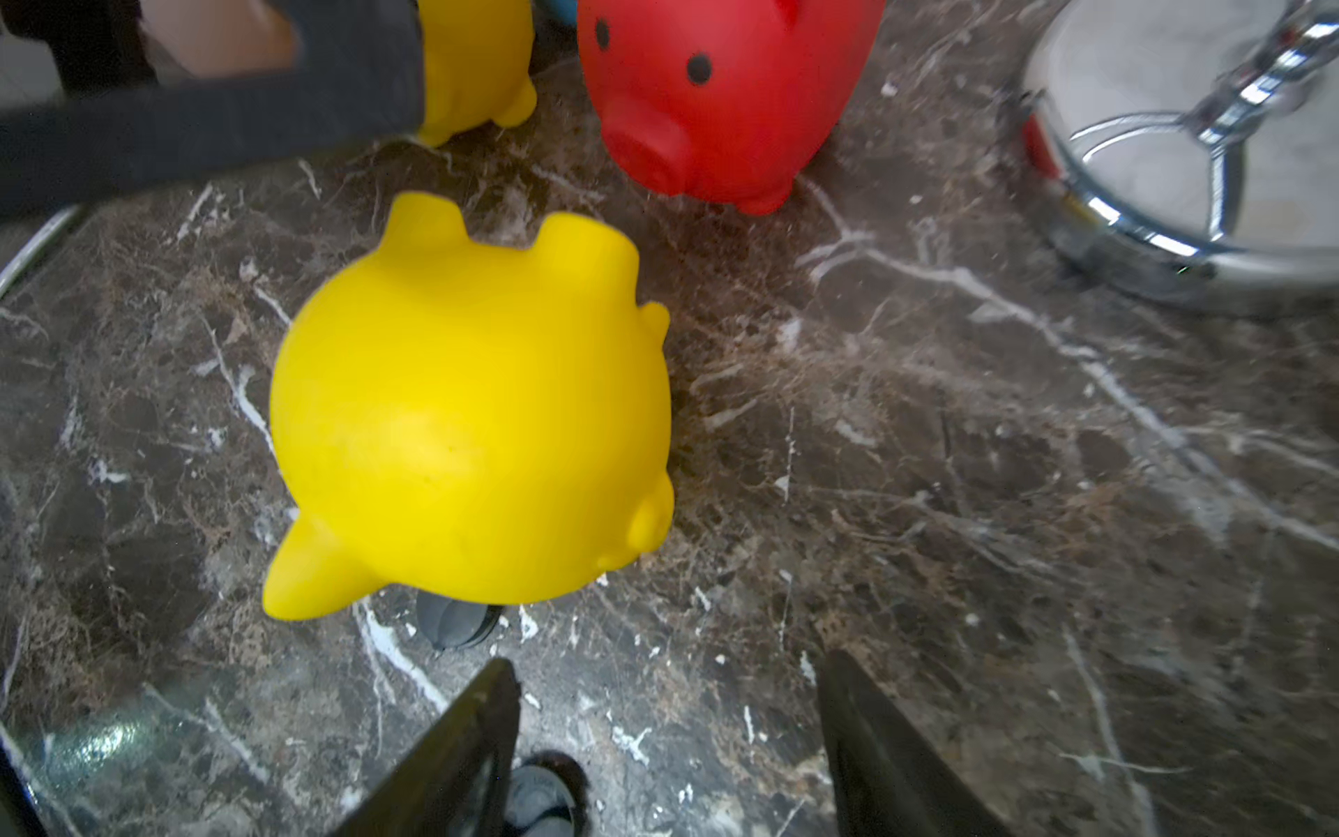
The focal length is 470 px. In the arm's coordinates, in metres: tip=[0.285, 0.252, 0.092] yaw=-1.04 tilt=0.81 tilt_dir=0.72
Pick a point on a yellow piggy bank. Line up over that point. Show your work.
Yellow piggy bank: pixel (471, 388)
Going straight down, the gripper lands at: (713, 640)
Gap right in the image: about -0.042 m
Gap up in the image: about 0.056 m
Image right, in the arm's axes = (cos(yaw), sin(yaw)) = (cos(-1.04), sin(-1.04)) = (0.506, -0.862)
Image up, in the arm's axes = (-sin(yaw), cos(yaw)) = (0.862, 0.506)
Move = gap right * image right + gap up * image up = -0.042 * (0.506, -0.862) + 0.056 * (0.862, 0.506) = (0.027, 0.065) m
Goal = tip + move = (0.285, 0.252) + (0.027, 0.065) = (0.312, 0.317) m
Distance to move = sqrt(0.027^2 + 0.065^2) = 0.070 m
Lined up to begin with (within 0.02 m)? 0.070 >= 0.02, so no
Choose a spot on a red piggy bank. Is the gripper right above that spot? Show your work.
Red piggy bank: pixel (722, 82)
Going straight down, the gripper lands at: (713, 640)
Gap right in the image: about 0.014 m
Gap up in the image: about 0.155 m
Image right, in the arm's axes = (cos(yaw), sin(yaw)) = (cos(-1.04), sin(-1.04)) = (0.506, -0.862)
Image up, in the arm's axes = (-sin(yaw), cos(yaw)) = (0.862, 0.506)
Move = gap right * image right + gap up * image up = 0.014 * (0.506, -0.862) + 0.155 * (0.862, 0.506) = (0.141, 0.066) m
Goal = tip + move = (0.285, 0.252) + (0.141, 0.066) = (0.426, 0.318) m
Distance to move = sqrt(0.141^2 + 0.066^2) = 0.156 m
Lined up (within 0.02 m)? 0.156 >= 0.02, so no
